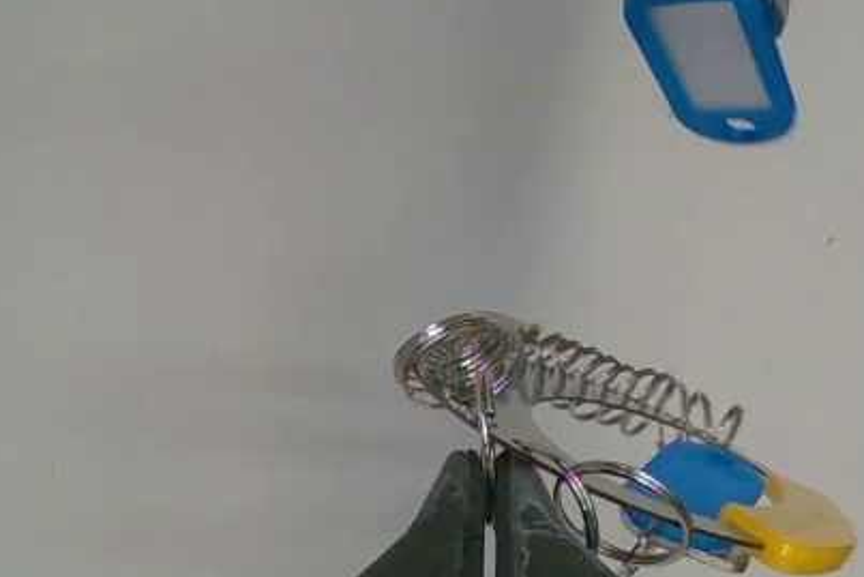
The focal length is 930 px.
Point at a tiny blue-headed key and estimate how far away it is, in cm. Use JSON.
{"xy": [702, 5], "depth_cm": 14.0}
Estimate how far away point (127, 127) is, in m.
0.582
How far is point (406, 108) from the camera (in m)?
0.487
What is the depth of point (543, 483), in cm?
12.7
